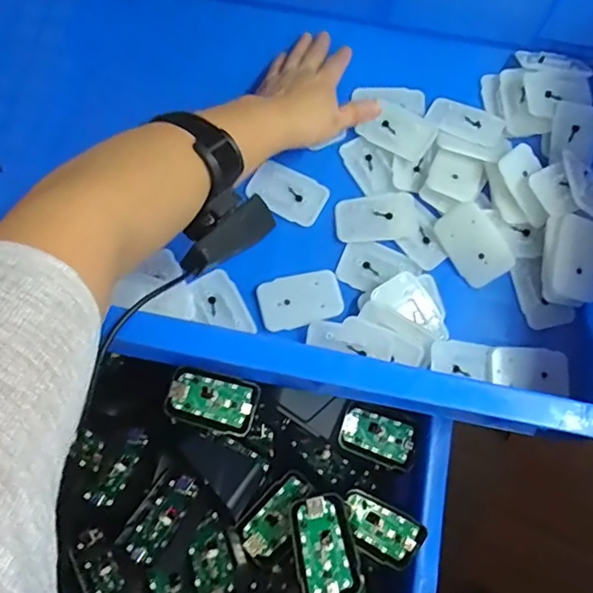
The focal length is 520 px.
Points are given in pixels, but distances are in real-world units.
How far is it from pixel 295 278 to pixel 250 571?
23.5 cm

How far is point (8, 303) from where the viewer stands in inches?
8.22

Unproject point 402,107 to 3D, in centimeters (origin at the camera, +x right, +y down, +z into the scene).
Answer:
(9.9, -17.8, 49.3)

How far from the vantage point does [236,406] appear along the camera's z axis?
0.426 m

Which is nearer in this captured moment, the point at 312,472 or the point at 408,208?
the point at 312,472

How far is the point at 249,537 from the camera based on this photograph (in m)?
0.406

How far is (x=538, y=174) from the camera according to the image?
443 millimetres

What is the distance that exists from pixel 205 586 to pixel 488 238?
0.353 meters

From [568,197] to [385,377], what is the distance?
0.255 metres

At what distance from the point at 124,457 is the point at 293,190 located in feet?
0.875

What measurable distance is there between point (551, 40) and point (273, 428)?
43.8 cm

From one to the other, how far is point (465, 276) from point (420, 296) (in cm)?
5.0

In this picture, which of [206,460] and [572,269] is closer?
[206,460]

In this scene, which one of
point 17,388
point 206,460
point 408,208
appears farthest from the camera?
point 408,208

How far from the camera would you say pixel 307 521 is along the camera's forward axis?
389 mm

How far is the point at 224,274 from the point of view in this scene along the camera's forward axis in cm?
45.4

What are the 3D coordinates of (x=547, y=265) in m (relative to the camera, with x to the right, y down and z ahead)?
(0.206, -0.026, 0.430)

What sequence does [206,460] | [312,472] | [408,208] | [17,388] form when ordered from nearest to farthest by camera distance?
[17,388], [206,460], [312,472], [408,208]

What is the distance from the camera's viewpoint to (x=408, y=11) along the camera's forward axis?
0.487 meters

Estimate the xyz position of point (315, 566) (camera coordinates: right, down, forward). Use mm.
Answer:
(14, 196, 378)

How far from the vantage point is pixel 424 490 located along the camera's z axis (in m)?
0.430

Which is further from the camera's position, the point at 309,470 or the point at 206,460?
the point at 309,470

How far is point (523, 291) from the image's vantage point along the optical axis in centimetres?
45.2
